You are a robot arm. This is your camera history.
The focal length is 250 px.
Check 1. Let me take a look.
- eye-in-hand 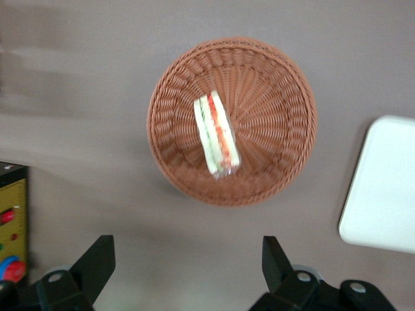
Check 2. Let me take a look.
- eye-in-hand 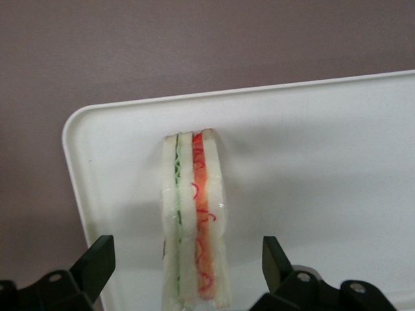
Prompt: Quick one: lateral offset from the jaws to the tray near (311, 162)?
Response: 117 millimeters to the right

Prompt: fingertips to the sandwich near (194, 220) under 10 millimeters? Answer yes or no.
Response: No

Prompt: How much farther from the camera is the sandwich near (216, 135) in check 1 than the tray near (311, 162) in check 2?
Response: 145 millimeters

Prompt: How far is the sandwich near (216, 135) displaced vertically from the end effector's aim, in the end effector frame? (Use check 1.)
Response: 50 millimeters up

